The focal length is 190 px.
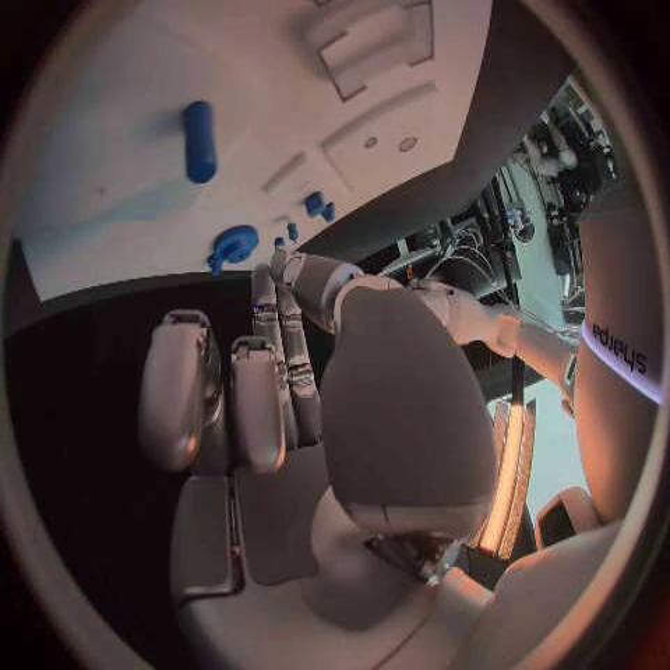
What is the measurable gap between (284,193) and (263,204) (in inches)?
1.01

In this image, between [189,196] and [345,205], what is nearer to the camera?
[189,196]

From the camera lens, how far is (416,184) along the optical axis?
27.1 centimetres

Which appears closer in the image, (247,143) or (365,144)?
(247,143)

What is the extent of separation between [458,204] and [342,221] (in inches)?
16.72

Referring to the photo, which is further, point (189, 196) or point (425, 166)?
point (425, 166)

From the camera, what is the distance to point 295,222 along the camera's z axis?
25.1 cm

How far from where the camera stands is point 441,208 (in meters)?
0.44

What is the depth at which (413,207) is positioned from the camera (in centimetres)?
37.1

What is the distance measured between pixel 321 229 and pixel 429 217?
381mm

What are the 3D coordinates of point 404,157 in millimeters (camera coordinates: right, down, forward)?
(91, -176, 182)

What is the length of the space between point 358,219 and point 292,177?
0.677ft

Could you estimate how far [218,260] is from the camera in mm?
215

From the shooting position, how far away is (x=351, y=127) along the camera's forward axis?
0.411 ft

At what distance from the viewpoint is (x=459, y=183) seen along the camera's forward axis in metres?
0.30

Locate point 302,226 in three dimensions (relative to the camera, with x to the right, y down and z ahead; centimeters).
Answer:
(-4.3, -13.4, 27.2)

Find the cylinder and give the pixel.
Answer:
[201, 140]

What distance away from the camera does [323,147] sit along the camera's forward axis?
140mm
